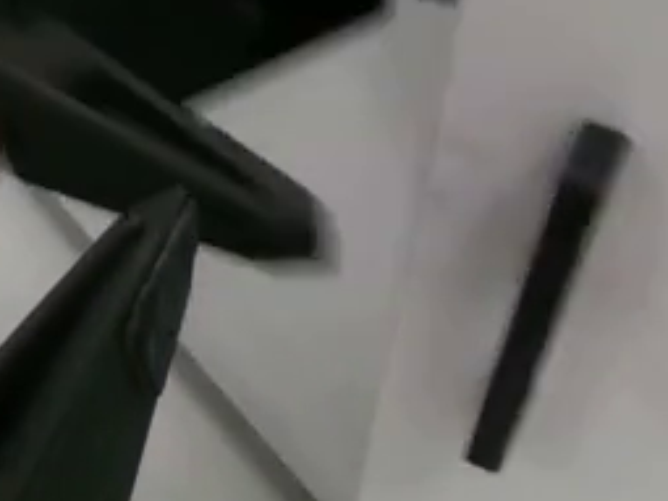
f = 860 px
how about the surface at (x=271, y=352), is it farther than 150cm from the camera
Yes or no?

no

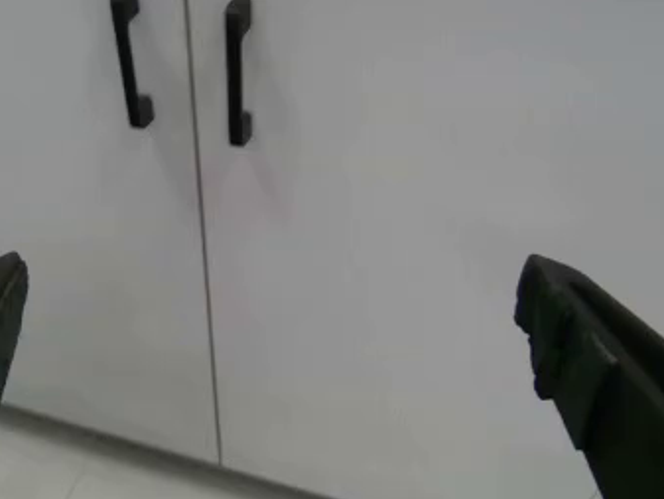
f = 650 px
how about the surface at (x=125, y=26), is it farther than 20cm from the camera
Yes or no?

yes

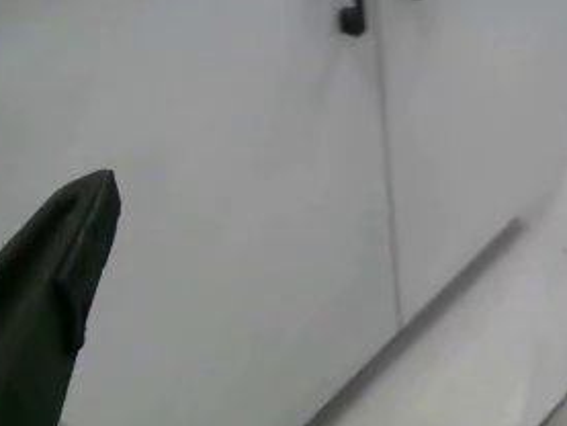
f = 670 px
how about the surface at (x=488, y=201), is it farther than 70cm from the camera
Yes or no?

yes

